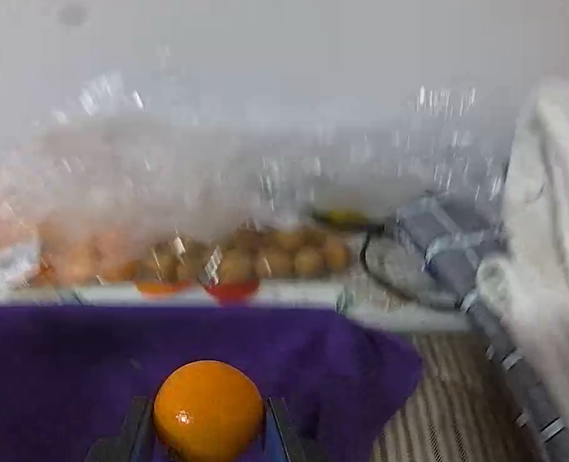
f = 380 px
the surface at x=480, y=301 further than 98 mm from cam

Yes.

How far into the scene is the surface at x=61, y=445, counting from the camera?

162 mm.

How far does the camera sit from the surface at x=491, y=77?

301 mm.

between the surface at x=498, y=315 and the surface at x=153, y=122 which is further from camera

The surface at x=153, y=122.

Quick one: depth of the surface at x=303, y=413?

178 mm.

